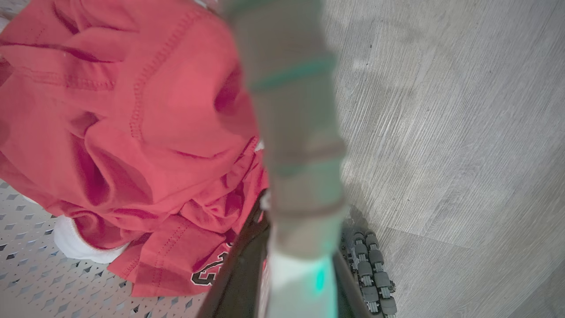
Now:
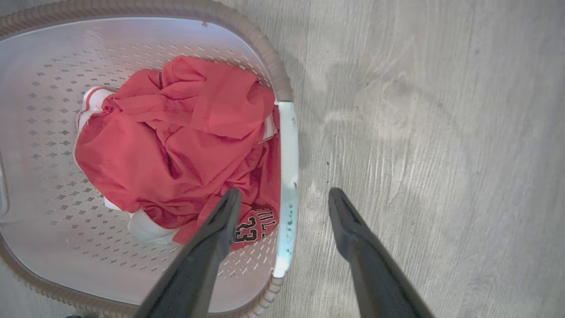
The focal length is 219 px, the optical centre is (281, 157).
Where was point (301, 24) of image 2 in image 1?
out of view
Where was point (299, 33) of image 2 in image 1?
out of view
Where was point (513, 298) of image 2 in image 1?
[471, 204]
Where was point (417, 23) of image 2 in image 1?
out of view
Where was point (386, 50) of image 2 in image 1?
out of view
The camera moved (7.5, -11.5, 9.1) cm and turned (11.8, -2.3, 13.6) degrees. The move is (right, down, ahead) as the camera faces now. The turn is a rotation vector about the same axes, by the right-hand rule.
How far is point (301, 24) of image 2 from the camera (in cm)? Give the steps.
In image 1: out of view, so can't triangulate
Depth ≈ 28.0 cm
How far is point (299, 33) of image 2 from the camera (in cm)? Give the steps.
In image 1: out of view, so can't triangulate
Depth ≈ 28.2 cm
